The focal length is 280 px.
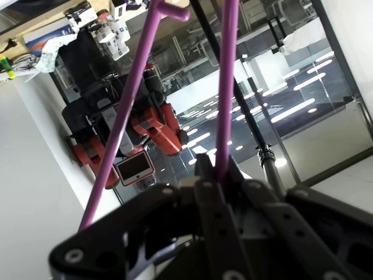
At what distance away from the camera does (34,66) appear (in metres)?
1.63

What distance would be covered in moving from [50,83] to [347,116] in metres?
3.19

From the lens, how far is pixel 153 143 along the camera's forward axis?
2.49m

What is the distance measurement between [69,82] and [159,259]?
6.147ft

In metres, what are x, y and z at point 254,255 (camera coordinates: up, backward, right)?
(-0.036, -0.090, 0.021)

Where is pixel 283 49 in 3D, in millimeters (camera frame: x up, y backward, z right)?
(1200, -3911, 1278)

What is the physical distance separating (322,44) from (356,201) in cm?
175.6

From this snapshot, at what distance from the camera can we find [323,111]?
3.57 metres

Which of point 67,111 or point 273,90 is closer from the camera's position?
point 67,111

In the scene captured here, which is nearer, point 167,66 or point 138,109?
point 138,109

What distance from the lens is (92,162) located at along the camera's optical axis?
85.26 inches

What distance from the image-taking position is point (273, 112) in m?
3.69

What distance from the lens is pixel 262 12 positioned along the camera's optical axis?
4427 millimetres

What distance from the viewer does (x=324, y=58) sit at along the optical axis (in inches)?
133.63

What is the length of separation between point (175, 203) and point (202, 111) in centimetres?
334.0

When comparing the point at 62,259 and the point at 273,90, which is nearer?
the point at 62,259

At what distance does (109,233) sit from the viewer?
0.302 feet

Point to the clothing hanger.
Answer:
(226,96)
